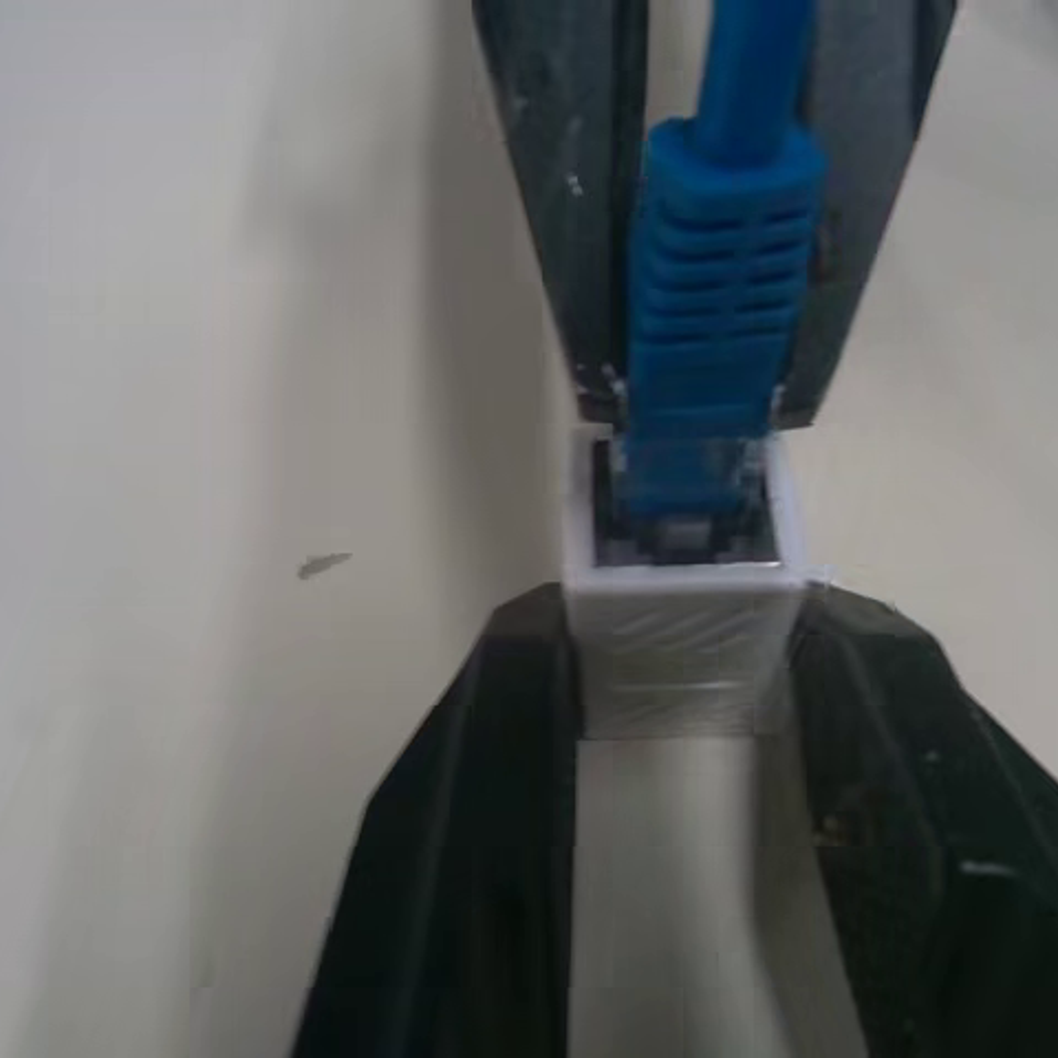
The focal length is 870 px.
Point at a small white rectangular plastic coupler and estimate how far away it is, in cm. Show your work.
Location: (679, 640)
Edge pixels: (563, 583), (805, 583)
Size in pixels = 805 - 563 = 242 px
Real size: about 2.2 cm
Distance from the camera = focal length * real size / size in pixels = 870 * 2.2 / 242 = 7.9 cm
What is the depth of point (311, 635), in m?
0.104
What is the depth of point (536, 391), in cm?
12.7
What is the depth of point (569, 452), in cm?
8.8
